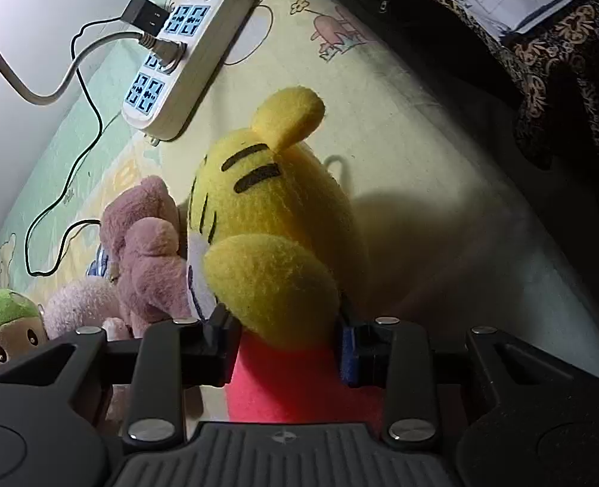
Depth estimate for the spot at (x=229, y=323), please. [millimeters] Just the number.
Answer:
113
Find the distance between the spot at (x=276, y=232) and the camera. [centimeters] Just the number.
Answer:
13.2
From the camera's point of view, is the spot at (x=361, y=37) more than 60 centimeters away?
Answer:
nope
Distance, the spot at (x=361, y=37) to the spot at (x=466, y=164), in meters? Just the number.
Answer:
0.135
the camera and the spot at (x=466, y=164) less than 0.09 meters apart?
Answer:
nope
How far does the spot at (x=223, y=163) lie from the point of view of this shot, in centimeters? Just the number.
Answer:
14.4
